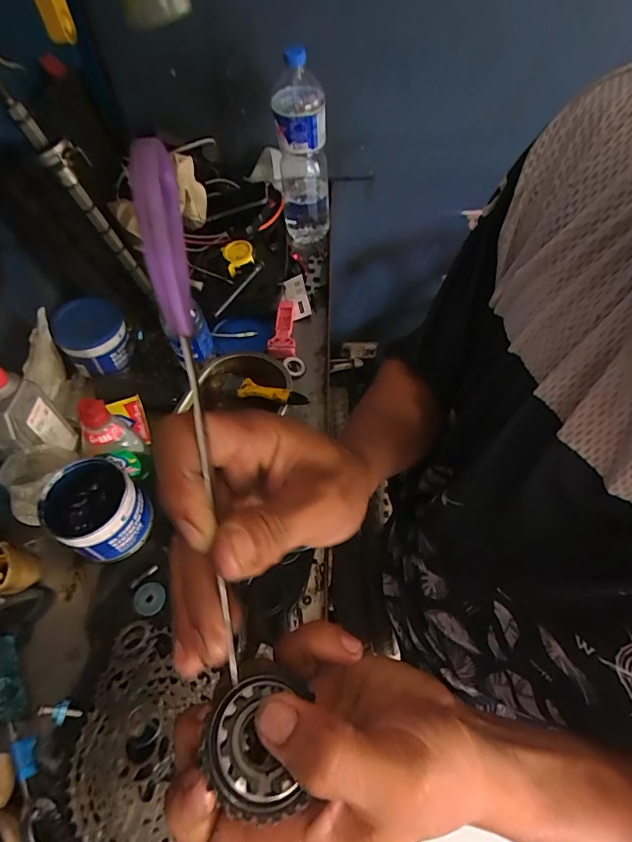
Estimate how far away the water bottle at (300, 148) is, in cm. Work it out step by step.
Edges: (290, 48), (314, 246)
Actual size ≈ 36.6 cm
Apparent size = √((314 − 290)² + (246 − 48)²) = 199 px
Focal length ≈ 440 px
Depth = focal length × actual size ÷ apparent size = 440 × 36.6 ÷ 199 = 80.9 cm
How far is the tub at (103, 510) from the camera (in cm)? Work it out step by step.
Edges: (60, 472), (132, 555)
Actual size ≈ 13.9 cm
Apparent size = √((132 − 60)² + (555 − 472)²) = 110 px
Depth = focal length × actual size ÷ apparent size = 440 × 13.9 ÷ 110 = 55.6 cm
